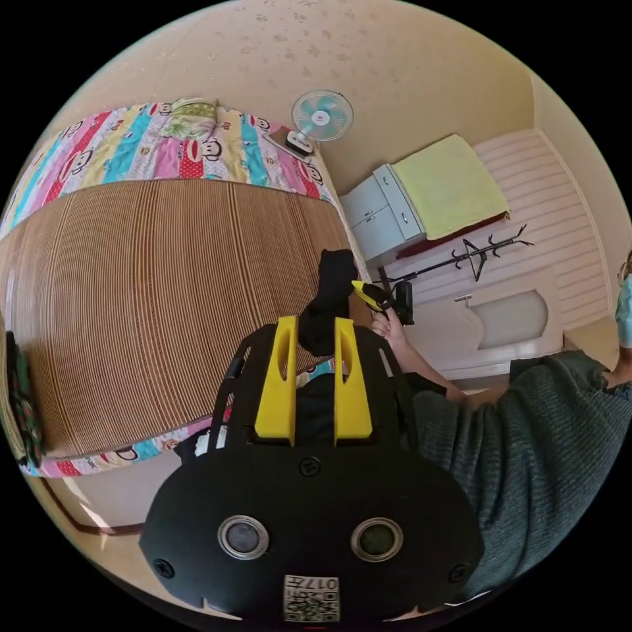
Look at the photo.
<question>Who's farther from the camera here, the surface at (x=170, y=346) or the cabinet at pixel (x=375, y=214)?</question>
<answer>The cabinet at pixel (x=375, y=214)</answer>
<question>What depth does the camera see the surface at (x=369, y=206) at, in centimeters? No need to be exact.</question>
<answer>196 centimeters</answer>
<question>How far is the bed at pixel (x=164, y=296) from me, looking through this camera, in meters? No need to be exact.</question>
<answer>0.44 meters</answer>
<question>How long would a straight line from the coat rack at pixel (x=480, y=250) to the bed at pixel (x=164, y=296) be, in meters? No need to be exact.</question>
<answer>2.67 meters</answer>
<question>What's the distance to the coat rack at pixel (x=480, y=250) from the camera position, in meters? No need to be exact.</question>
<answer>1.54 meters</answer>
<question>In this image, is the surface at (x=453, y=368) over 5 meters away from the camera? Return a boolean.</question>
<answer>False</answer>
